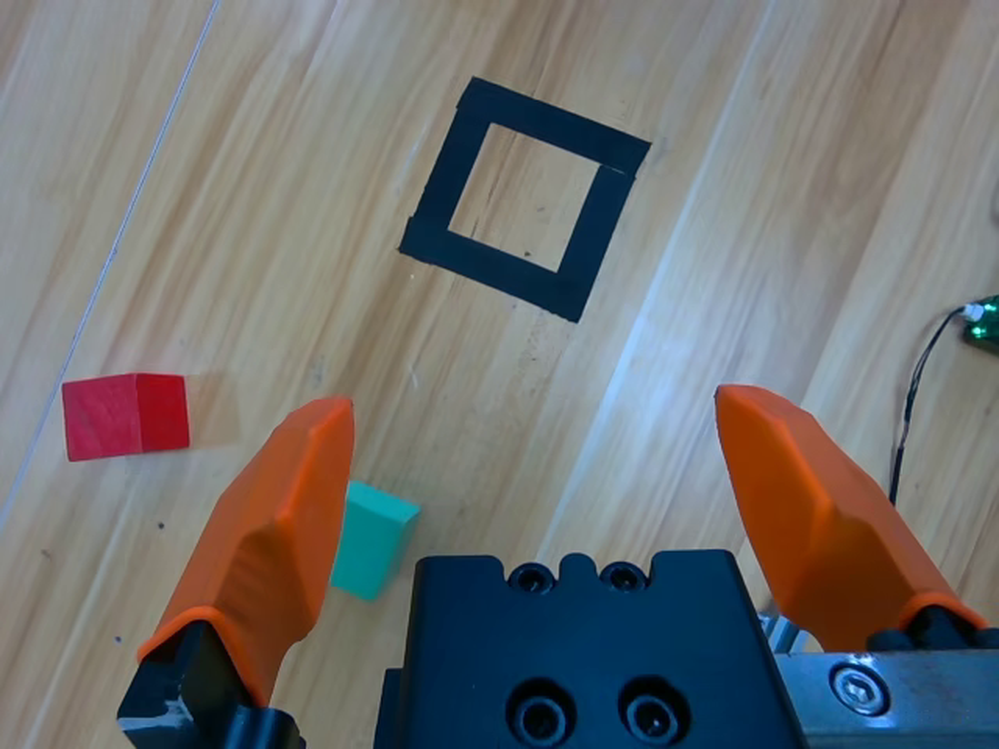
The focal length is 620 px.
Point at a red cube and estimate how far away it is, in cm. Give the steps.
Pixel: (122, 414)
Edge pixels: (120, 375), (130, 454)
Size in the image = √((130 - 120)² + (454 - 375)²) = 80 px
Physical size ≈ 3.9 cm
Distance = focal length · physical size / size in the image = 620 · 3.9 / 80 = 30.2 cm
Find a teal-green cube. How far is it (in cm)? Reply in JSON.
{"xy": [380, 521], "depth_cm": 28.2}
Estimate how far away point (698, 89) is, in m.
0.316
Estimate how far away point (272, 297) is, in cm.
33.4
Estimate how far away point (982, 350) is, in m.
0.297
